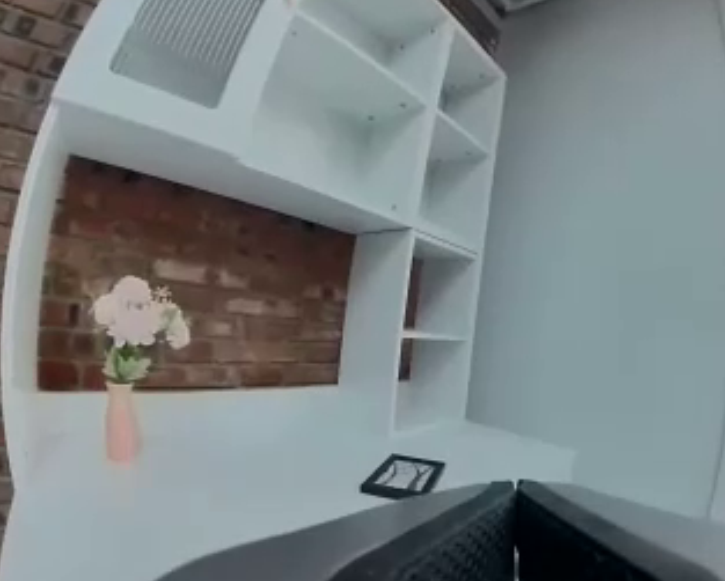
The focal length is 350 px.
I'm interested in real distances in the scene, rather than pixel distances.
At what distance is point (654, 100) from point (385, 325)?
3.856 ft

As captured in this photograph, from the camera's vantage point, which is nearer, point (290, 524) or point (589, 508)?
point (589, 508)

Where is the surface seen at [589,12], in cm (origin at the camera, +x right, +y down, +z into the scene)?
(84.3, -125.0, 106.7)

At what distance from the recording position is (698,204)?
2.308ft

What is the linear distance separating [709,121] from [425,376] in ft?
4.185

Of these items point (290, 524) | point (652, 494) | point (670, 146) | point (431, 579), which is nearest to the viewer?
point (431, 579)

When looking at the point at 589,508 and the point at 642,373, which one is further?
the point at 642,373

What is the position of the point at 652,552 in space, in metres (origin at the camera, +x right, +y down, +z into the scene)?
(0.053, 0.055, 0.043)

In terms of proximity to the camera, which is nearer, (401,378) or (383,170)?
(383,170)

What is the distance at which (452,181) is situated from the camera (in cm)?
109.4

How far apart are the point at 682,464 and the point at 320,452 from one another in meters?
0.995

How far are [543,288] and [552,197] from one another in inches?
13.33

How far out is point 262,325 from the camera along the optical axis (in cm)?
96.0

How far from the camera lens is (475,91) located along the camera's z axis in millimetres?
1082

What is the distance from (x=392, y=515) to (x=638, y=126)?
1348 millimetres

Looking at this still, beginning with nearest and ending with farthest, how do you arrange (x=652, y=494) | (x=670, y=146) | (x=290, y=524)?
(x=290, y=524) → (x=652, y=494) → (x=670, y=146)

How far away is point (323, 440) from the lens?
77.8 cm

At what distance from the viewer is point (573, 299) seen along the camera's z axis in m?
0.993

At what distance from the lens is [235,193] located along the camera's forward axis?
2.604ft

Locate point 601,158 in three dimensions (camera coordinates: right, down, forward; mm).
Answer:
(779, -482, 969)

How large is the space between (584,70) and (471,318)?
3.602 feet

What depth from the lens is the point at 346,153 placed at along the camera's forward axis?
992 mm

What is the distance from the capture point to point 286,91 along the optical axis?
87.3 cm
